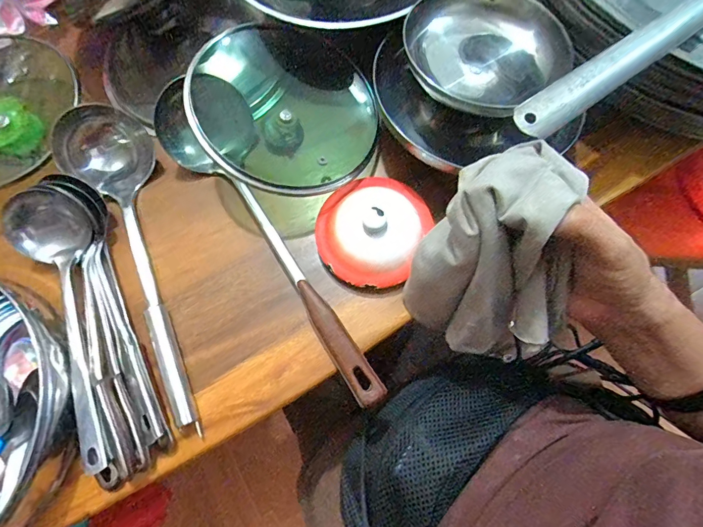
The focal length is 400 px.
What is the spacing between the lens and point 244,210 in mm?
388

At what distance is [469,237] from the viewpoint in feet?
0.790

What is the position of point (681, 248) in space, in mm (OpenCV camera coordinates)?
(597, -27, 732)

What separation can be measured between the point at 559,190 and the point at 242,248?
27.0cm

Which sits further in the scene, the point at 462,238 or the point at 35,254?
the point at 35,254

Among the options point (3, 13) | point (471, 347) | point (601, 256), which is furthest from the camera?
point (3, 13)

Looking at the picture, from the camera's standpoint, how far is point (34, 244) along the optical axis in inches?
14.00

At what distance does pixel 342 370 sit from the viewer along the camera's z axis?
1.090ft

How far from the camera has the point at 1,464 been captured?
314mm

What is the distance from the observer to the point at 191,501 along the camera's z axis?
974 mm

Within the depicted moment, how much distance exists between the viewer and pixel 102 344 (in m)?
0.341

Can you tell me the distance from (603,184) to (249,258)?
0.478m

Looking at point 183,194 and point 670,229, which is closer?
point 183,194

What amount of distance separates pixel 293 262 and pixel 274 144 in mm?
125

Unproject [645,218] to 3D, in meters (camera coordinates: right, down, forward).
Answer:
(0.521, -0.080, 0.715)

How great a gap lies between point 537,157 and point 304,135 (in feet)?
0.793

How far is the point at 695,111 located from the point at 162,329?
0.488 metres

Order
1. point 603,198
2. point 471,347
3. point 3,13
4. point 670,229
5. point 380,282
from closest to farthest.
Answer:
point 471,347
point 380,282
point 3,13
point 603,198
point 670,229

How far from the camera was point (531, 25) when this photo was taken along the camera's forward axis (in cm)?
35.1

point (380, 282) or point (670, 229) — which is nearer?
point (380, 282)

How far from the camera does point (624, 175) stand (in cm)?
51.0

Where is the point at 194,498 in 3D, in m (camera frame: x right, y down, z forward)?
(-0.381, 0.569, 0.977)

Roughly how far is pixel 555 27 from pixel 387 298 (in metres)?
0.275
